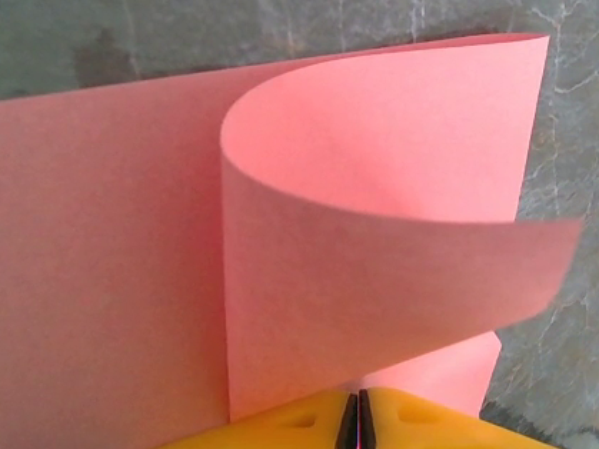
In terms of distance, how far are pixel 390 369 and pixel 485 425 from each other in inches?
0.88

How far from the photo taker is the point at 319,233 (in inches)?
2.89

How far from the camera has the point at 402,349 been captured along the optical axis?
9.0cm

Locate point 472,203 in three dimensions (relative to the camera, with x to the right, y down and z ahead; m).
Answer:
(0.029, -0.004, 0.093)

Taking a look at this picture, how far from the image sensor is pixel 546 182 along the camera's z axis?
0.354ft

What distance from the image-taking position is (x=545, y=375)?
0.145 metres

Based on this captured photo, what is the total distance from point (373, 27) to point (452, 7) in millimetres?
15

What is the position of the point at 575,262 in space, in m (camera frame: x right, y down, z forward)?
(0.066, 0.009, 0.130)

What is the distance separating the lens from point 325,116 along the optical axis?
67 mm

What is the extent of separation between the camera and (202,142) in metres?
0.060

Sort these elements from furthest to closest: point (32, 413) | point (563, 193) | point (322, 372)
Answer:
1. point (563, 193)
2. point (322, 372)
3. point (32, 413)

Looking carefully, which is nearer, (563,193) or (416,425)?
(416,425)

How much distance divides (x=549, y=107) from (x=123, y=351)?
82mm

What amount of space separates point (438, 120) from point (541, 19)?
0.028m

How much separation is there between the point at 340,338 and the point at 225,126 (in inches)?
1.45

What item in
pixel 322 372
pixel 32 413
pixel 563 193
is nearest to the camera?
pixel 32 413

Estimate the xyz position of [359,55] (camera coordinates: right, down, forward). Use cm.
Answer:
(0.7, -2.1, 6.7)

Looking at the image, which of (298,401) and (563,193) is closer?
(298,401)

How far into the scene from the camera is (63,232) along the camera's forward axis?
5.5 centimetres

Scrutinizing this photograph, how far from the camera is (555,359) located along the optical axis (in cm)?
14.5

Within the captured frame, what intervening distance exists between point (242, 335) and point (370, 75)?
0.119 ft

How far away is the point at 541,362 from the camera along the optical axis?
139 mm

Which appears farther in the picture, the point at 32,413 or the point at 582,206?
the point at 582,206
